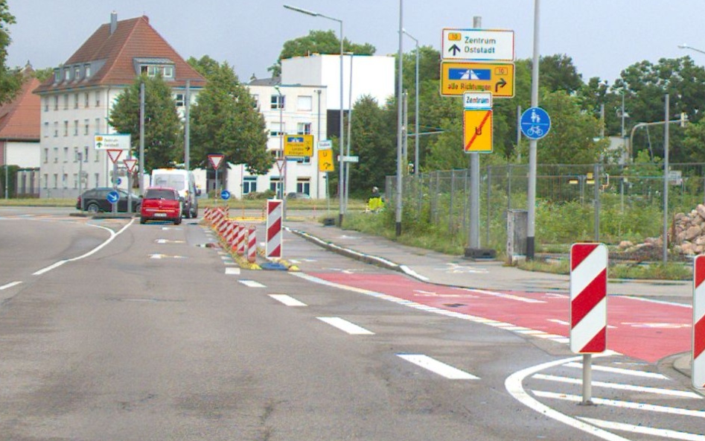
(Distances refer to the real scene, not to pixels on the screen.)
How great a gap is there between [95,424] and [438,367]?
18.7 ft

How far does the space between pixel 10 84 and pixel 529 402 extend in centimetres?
4767

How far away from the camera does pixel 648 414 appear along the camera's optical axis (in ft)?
55.8

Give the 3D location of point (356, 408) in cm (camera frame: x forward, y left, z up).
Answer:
(1739, -3, -127)

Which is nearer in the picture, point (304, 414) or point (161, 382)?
point (304, 414)

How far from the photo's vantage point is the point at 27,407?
56.4 feet

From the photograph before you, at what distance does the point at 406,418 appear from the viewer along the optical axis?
16.7m

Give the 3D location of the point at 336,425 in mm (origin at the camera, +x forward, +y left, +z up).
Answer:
(16177, 101, -1289)

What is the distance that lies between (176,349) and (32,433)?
7.32m

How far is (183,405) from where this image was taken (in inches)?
679

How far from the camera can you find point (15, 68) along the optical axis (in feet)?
206

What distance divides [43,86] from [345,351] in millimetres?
52797

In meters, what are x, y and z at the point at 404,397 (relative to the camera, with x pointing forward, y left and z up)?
(18.35, -0.38, -1.26)

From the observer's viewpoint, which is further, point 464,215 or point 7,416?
point 464,215

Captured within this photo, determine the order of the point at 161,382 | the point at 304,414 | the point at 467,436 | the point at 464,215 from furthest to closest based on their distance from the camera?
1. the point at 464,215
2. the point at 161,382
3. the point at 304,414
4. the point at 467,436

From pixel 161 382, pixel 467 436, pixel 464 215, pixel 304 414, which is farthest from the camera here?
pixel 464 215

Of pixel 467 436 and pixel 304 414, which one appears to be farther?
pixel 304 414

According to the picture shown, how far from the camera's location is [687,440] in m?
15.3

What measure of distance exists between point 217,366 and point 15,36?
42.1 m

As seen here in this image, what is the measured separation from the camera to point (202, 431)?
15530 mm

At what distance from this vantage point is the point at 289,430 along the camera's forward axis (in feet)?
51.3

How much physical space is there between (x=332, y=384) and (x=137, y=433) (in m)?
4.06

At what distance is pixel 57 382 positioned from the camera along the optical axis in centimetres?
1919
